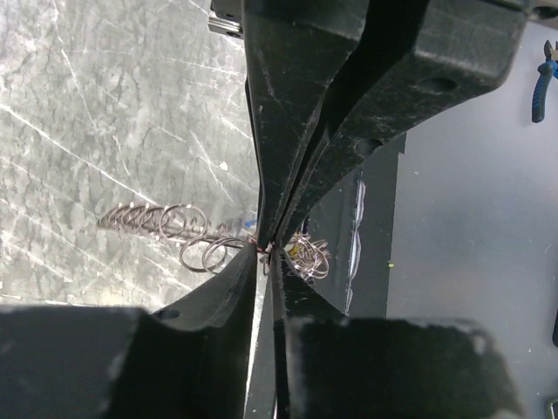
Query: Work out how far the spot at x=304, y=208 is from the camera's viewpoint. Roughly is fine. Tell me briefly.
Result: Roughly 5 in from the viewpoint.
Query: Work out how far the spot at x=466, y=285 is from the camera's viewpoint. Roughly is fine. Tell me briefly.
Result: Roughly 18 in from the viewpoint.
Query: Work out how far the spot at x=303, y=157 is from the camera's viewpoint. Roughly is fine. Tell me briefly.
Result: Roughly 5 in from the viewpoint.
